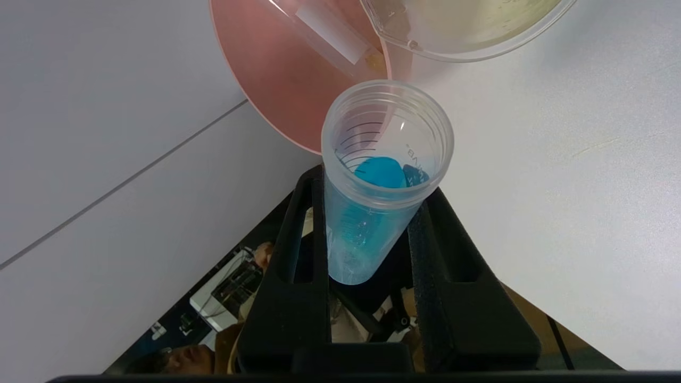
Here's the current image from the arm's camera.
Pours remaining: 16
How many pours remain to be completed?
16 pours
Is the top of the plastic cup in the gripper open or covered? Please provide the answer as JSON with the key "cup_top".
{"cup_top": "open"}
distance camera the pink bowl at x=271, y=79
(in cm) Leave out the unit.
28.2
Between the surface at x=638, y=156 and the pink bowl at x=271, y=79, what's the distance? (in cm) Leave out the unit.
25.7
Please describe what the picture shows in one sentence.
A black gripper holds a translucent plastic cup with bright blue contents near a pink container and a clear container, with pale surfaces on either side.
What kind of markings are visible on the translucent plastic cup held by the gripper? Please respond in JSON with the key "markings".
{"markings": "dark graduation lines"}
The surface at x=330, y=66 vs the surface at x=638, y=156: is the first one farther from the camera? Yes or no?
Yes.
